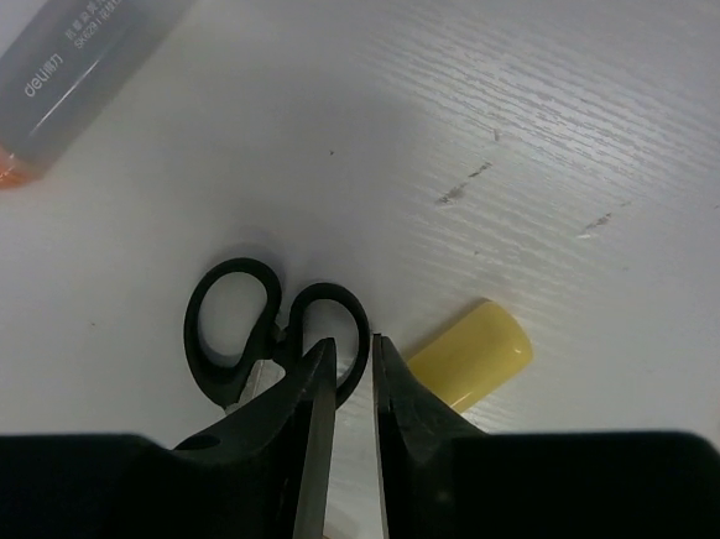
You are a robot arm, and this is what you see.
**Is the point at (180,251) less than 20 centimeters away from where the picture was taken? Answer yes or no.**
Yes

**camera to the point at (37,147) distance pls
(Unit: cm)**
13.7

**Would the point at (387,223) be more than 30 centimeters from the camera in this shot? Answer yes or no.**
No

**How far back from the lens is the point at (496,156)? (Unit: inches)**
5.5

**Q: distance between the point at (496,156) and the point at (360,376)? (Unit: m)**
0.080

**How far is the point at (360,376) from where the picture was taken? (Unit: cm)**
15.8

